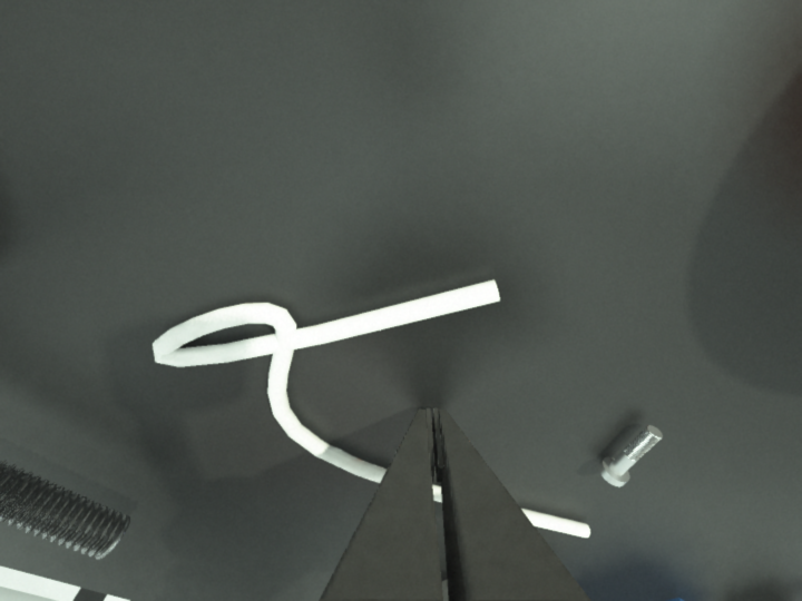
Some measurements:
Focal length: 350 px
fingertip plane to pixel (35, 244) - 0.7 cm.
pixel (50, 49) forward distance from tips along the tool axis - 0.7 cm.
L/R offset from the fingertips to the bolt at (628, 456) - 6.8 cm to the right.
